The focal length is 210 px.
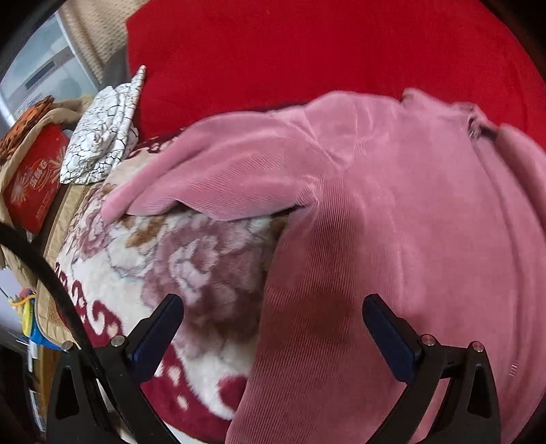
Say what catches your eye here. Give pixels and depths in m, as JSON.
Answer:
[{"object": "floral blanket", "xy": [191, 259], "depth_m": 0.177}, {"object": "pink corduroy garment", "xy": [392, 212], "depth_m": 0.149}]

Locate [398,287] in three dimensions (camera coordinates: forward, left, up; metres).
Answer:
(0.120, -0.085, -0.035)

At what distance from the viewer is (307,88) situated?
30.8 centimetres

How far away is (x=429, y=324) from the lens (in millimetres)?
102

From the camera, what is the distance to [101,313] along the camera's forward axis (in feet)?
0.596

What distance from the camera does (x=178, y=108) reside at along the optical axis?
38.2cm

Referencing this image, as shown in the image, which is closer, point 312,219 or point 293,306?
point 293,306

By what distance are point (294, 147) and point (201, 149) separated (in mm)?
109

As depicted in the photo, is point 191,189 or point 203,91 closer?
point 191,189

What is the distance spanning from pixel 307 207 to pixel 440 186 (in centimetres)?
13.7

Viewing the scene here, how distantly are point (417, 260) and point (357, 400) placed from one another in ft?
0.345

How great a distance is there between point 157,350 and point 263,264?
99 millimetres

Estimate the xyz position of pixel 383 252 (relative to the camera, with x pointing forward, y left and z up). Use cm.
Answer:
(13.4, -7.9, -1.2)

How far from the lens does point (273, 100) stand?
33.2 cm

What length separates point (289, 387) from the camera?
0.102 meters

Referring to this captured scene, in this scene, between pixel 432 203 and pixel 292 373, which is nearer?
pixel 292 373

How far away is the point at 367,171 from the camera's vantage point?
0.170 meters

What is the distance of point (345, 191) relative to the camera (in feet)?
0.512
